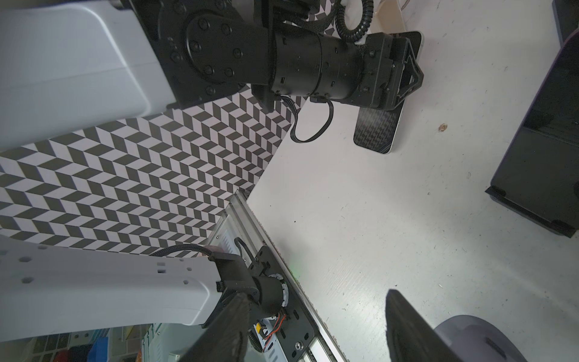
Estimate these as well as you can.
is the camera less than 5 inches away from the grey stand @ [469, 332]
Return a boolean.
false
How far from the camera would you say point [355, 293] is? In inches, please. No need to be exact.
12
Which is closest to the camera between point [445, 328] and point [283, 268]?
point [445, 328]
